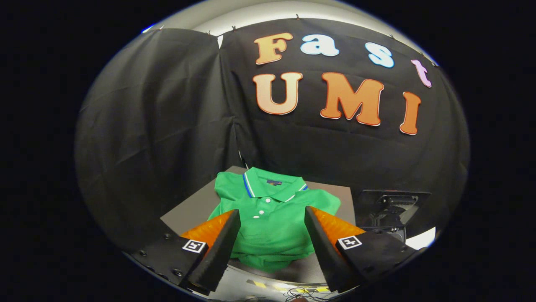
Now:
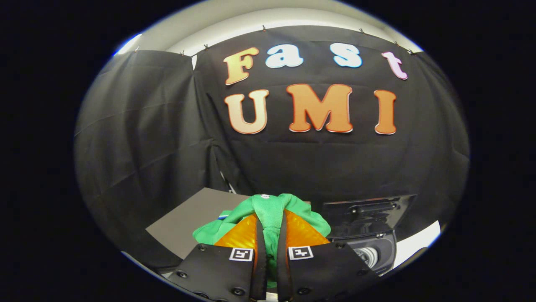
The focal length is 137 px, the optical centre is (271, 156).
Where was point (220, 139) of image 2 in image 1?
[242, 118]
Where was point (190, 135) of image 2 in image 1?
[212, 111]
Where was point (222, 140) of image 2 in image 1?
[244, 119]
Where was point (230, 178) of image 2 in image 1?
[248, 158]
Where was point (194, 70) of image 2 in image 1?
[219, 49]
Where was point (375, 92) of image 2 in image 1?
[404, 93]
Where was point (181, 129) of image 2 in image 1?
[203, 104]
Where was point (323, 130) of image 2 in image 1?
[353, 120]
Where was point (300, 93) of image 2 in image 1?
[334, 81]
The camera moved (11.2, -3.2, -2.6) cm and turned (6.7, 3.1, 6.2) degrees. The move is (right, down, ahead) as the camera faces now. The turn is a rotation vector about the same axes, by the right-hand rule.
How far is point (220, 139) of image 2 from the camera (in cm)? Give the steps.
Match in image 1: (242, 118)
Lens distortion: too large to triangulate
Depth ≈ 108.1 cm
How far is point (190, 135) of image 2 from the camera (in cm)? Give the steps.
Match in image 1: (212, 111)
Lens distortion: too large to triangulate
Depth ≈ 89.1 cm
